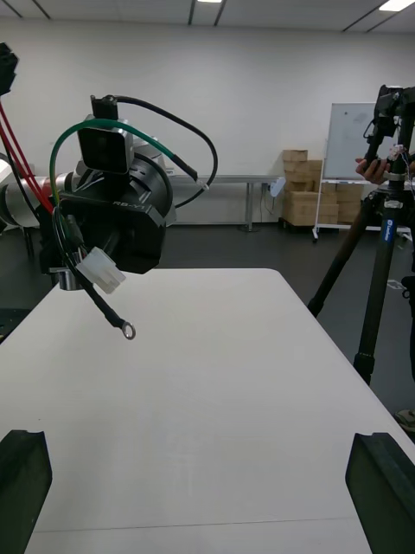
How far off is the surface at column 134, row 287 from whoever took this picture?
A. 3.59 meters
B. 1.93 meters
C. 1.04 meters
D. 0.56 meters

C. 1.04 meters

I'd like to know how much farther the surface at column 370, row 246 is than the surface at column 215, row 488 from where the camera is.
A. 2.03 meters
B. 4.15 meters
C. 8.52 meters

B. 4.15 meters

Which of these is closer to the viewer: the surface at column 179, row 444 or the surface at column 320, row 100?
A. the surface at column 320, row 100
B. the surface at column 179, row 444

B. the surface at column 179, row 444

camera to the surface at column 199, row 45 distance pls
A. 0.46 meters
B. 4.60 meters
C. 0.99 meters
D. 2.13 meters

B. 4.60 meters

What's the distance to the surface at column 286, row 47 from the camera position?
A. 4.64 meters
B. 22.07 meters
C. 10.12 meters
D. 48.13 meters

A. 4.64 meters

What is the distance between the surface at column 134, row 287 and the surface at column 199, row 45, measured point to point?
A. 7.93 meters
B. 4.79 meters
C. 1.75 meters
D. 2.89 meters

B. 4.79 meters

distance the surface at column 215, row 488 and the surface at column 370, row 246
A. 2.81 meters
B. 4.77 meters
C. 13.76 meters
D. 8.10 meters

B. 4.77 meters

